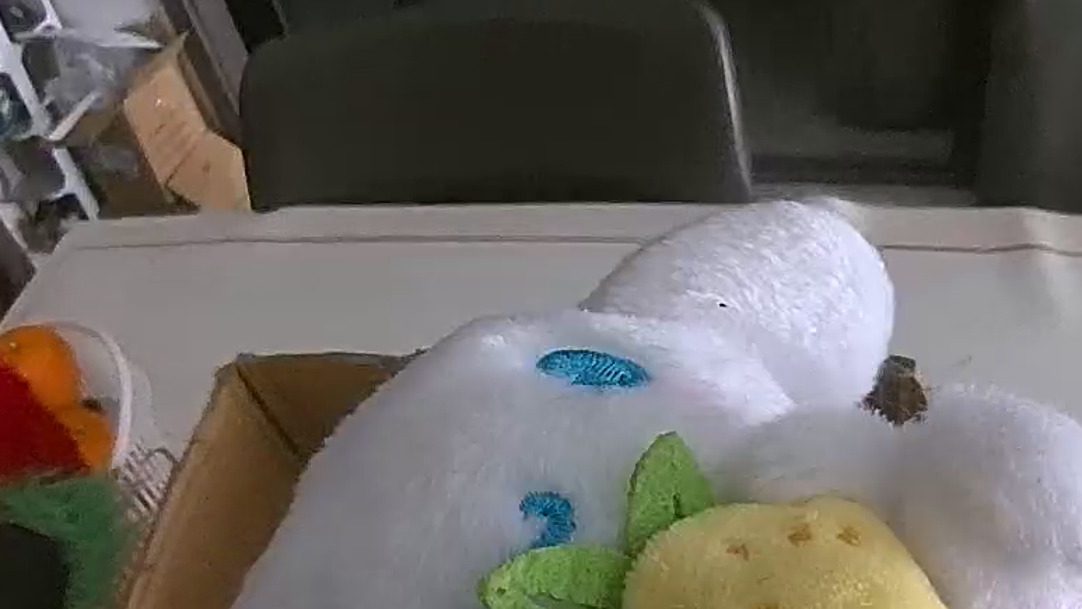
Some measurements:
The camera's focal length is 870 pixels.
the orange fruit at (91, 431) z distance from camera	16.7in
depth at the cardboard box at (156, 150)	59.9in
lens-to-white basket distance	16.5in
